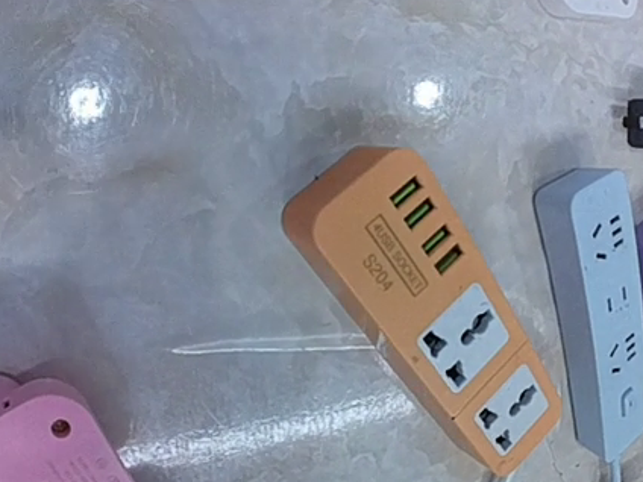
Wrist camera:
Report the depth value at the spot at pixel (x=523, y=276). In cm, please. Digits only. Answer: 24.9
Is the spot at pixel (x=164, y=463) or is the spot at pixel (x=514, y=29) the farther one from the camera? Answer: spot at pixel (x=514, y=29)
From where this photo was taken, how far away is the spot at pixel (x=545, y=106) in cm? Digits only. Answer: 23.8
